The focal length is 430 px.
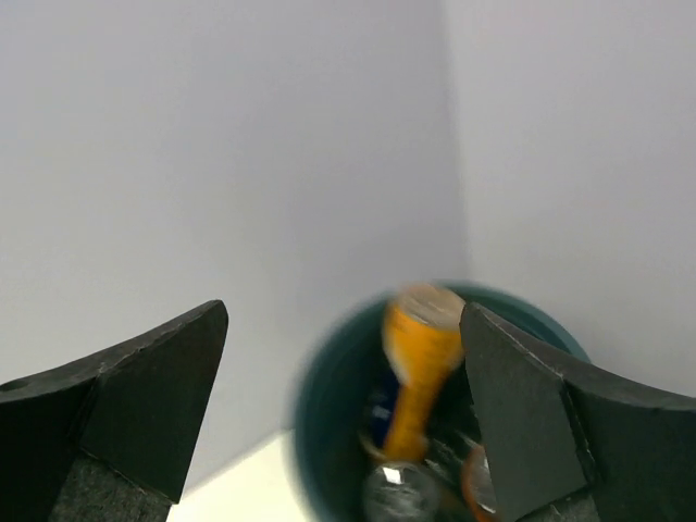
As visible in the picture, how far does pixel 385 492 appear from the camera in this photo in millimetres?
333

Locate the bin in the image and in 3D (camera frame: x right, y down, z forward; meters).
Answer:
[317,418], at (-0.032, 0.126, 0.335)

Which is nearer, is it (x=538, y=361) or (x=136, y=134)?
(x=538, y=361)

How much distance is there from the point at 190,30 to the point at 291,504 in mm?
527

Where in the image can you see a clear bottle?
(397, 491)

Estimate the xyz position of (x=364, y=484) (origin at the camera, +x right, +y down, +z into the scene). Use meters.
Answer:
(0.006, 0.186, 0.348)

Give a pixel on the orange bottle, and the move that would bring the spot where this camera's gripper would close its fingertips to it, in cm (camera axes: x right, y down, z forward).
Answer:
(419, 364), offset (5.3, 6.3, 18.0)

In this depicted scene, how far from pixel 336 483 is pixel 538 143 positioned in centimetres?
36.8

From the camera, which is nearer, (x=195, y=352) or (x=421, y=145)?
(x=195, y=352)

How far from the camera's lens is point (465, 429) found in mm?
390

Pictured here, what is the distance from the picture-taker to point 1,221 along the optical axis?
0.316 meters

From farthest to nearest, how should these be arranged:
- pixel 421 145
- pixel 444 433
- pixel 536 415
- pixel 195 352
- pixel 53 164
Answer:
pixel 421 145 → pixel 444 433 → pixel 53 164 → pixel 195 352 → pixel 536 415

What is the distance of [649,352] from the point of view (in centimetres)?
43.0

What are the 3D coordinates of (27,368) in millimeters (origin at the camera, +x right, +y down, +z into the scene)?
(-291, 97, 373)

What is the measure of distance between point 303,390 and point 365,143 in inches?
10.33

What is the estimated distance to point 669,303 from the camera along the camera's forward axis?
395 millimetres

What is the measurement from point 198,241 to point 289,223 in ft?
0.307

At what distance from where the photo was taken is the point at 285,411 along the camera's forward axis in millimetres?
574

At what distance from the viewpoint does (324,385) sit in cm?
35.6

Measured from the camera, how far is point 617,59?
34.2cm
